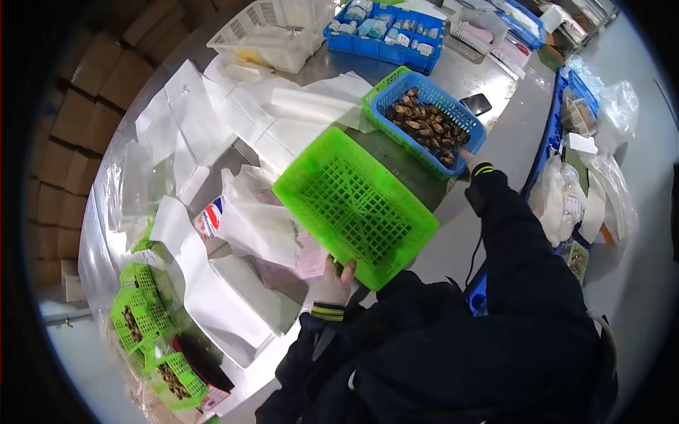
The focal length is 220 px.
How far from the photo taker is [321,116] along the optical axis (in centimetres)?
58.3

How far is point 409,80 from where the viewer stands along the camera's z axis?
57.1 centimetres

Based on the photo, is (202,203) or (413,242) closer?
(413,242)

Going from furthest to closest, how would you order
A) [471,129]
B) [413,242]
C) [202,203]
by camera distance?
[202,203] → [471,129] → [413,242]

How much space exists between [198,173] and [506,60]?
144.1cm

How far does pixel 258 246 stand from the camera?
56.2 cm

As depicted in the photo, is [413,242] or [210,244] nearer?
[413,242]

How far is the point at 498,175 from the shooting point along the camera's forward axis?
0.423m

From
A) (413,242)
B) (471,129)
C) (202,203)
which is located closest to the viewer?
(413,242)

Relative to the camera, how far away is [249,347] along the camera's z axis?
49.9cm

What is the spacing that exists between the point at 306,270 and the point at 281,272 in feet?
0.249

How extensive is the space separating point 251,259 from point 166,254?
42.6 cm

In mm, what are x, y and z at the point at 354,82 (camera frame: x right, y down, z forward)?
(-2, -442, 651)

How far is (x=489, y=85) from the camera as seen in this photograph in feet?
2.169

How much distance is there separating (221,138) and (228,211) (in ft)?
0.936

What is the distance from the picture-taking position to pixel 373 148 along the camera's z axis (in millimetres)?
641

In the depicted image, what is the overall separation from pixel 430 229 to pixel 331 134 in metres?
0.324

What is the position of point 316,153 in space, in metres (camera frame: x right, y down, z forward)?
(-0.095, -0.143, 0.510)

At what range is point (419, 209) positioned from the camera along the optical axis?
498 millimetres

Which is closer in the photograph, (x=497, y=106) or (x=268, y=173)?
(x=268, y=173)

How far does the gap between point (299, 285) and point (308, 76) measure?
71.7 cm

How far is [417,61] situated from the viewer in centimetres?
60.7

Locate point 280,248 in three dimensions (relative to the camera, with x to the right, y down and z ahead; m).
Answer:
(-0.207, 0.102, 0.574)
